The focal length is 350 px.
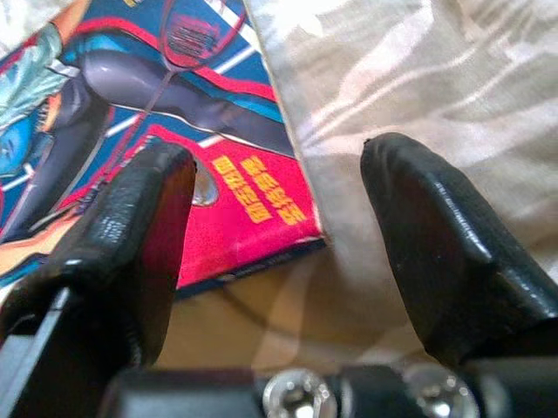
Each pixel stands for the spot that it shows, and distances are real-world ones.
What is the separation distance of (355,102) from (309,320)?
0.234 feet

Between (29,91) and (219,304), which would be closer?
(219,304)

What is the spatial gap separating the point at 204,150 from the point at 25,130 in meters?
0.088

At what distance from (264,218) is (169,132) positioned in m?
0.051

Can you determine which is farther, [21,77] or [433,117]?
[21,77]

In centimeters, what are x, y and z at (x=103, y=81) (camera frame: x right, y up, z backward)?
(-7.2, 5.1, -14.3)

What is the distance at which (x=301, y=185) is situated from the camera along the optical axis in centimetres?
10.6

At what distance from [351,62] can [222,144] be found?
2.07 inches

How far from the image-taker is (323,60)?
123mm

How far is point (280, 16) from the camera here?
136mm

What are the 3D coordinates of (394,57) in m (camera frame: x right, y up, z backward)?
(0.039, 0.049, -0.115)

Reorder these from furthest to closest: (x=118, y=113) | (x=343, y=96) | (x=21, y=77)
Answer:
(x=21, y=77) → (x=118, y=113) → (x=343, y=96)

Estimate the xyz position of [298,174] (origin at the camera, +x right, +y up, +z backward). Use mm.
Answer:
(7, 10, -107)

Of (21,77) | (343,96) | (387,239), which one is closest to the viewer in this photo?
(387,239)

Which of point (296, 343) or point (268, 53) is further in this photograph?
point (268, 53)

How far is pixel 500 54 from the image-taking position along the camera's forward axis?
0.337ft

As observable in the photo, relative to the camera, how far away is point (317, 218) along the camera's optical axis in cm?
10.1

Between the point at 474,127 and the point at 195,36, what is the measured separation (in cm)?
10.6

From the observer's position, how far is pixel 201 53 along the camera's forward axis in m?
0.134

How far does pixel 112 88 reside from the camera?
141mm

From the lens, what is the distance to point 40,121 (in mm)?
147

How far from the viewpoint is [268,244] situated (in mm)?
102

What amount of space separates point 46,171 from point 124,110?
39 millimetres
